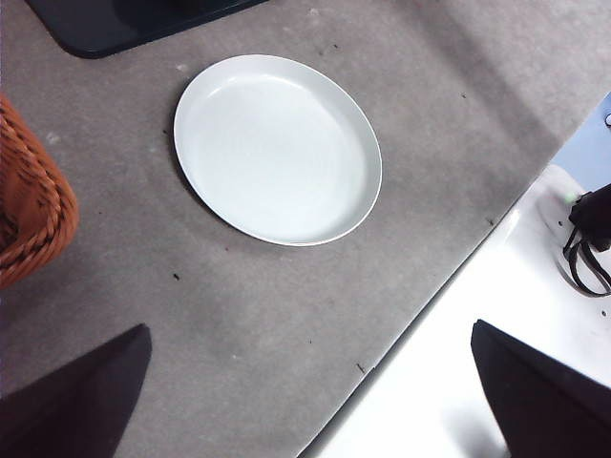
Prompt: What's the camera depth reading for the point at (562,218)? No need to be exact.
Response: About 50 cm

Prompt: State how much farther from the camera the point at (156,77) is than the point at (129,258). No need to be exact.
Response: About 6 cm

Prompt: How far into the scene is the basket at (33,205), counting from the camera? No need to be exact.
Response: About 25 cm

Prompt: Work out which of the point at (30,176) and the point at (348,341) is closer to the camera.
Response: The point at (30,176)

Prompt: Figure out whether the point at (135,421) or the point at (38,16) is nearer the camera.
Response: The point at (135,421)

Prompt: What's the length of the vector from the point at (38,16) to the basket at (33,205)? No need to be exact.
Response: About 19 cm

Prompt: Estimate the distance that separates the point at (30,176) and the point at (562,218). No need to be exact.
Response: About 52 cm

